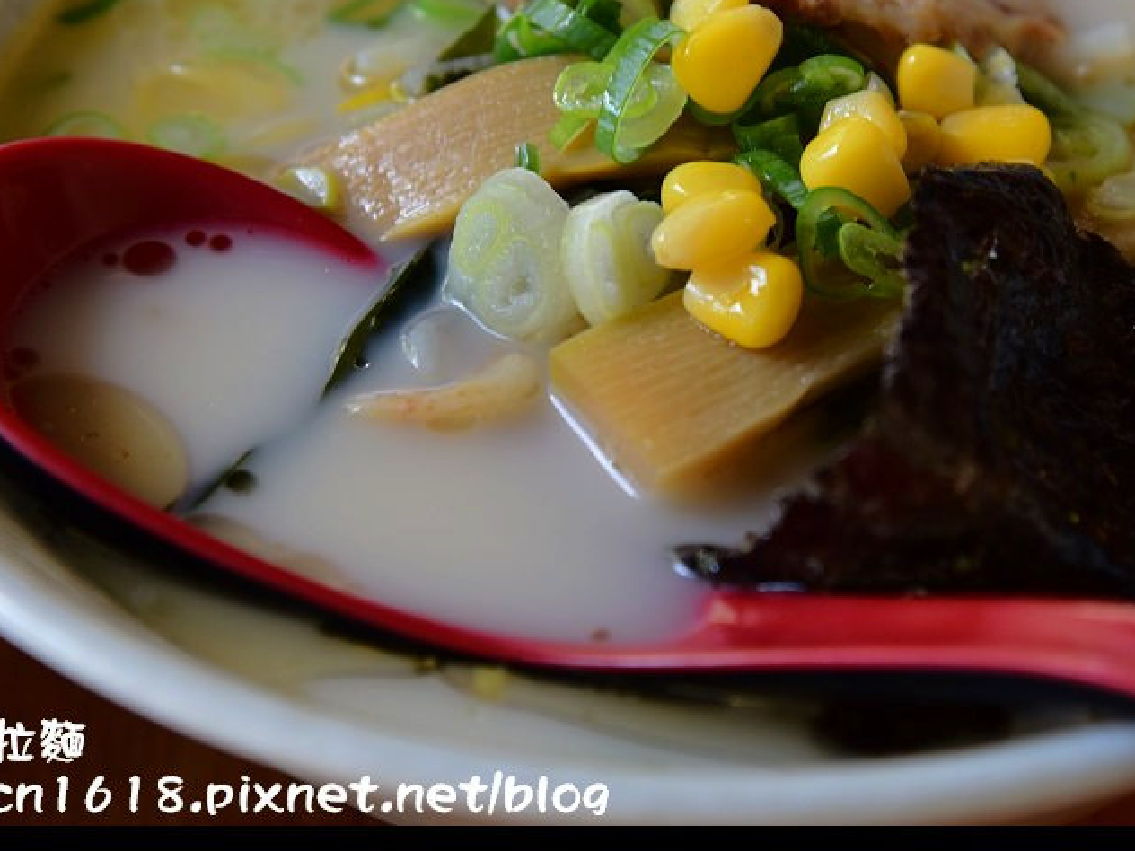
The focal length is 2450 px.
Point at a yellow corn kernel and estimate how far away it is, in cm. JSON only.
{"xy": [712, 230], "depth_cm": 23.5}
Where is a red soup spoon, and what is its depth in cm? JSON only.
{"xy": [726, 634], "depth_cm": 21.8}
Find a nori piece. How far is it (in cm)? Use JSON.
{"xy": [1110, 431], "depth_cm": 22.1}
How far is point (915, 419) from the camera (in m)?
0.20
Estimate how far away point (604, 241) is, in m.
0.24
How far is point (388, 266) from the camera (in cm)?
25.8
